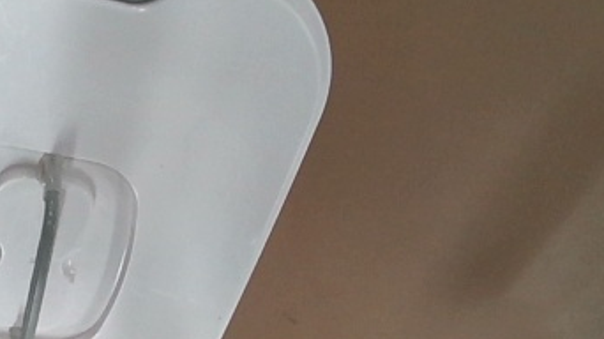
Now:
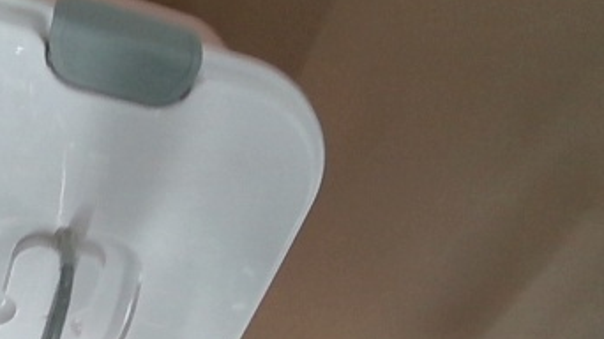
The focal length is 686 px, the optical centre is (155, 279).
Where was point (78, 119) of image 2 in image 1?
[53, 21]
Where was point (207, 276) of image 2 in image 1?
[208, 205]
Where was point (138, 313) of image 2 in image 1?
[135, 252]
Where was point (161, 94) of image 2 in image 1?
out of view
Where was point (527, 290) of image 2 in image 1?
[556, 234]
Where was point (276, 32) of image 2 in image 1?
out of view
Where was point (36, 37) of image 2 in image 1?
out of view
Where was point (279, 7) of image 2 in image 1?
out of view
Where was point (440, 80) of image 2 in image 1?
out of view
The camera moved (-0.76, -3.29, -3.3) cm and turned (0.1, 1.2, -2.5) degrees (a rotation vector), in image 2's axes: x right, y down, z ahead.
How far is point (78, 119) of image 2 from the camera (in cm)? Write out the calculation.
In image 1: (53, 21)
Lens distortion: small
Without the rotation = (53, 21) rotated by (-0.1, -1.2, 2.5) degrees = (50, 17)
Shift in y = 17 - 119 = -102 px
Pixels from centre = 17 - 279 = -262 px
Depth = (focal length * move down - pixels from centre * move ahead) / shift = (686 * (-3.29) - (-262) * (-3.3)) / (-102) = (-2256.94 - 864.6) / (-102) = -3121.54 / (-102) = 30.6 cm
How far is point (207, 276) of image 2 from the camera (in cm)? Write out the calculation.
In image 1: (208, 205)
Lens distortion: small
Without the rotation = (208, 205) rotated by (-0.1, -1.2, 2.5) degrees = (197, 208)
Shift in y = 208 - 276 = -68 px
Pixels from centre = 208 - 279 = -71 px
Depth = (focal length * move down - pixels from centre * move ahead) / shift = (686 * (-3.29) - (-71) * (-3.3)) / (-68) = (-2256.94 - 234.3) / (-68) = -2491.24 / (-68) = 36.6 cm
